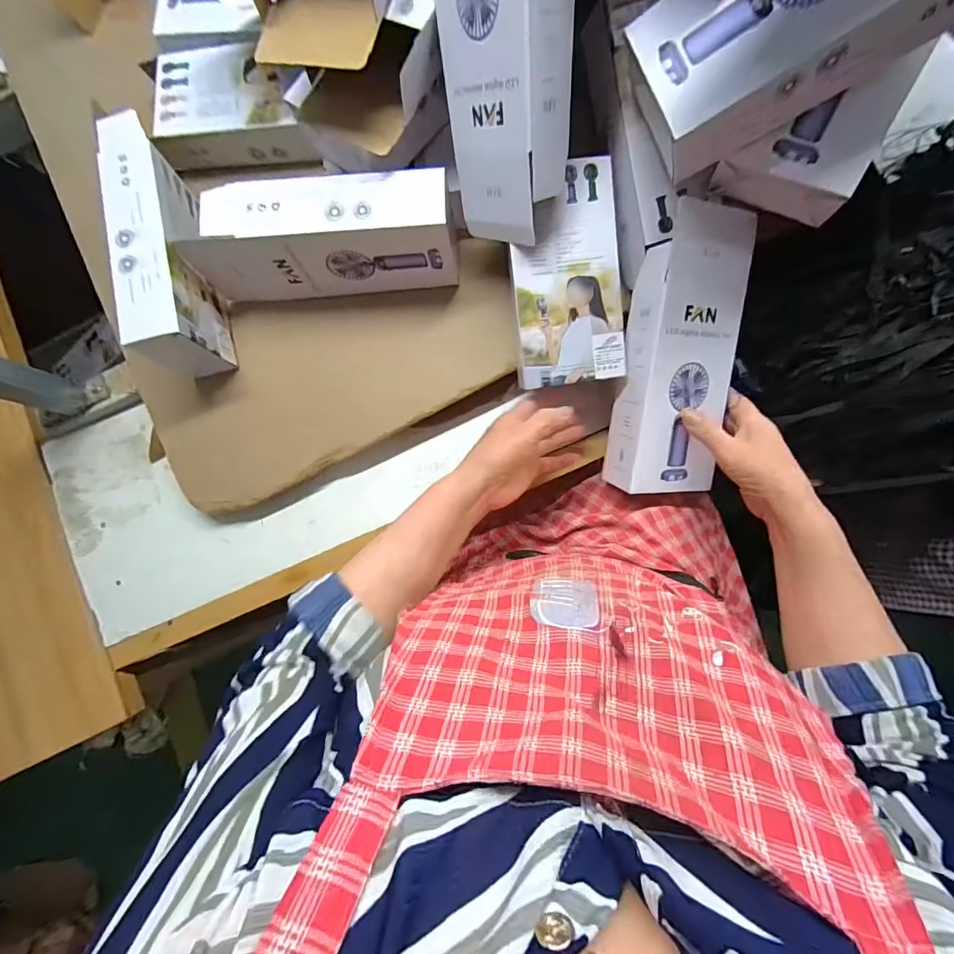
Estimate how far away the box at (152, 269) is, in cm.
44.0
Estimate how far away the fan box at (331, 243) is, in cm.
43.1
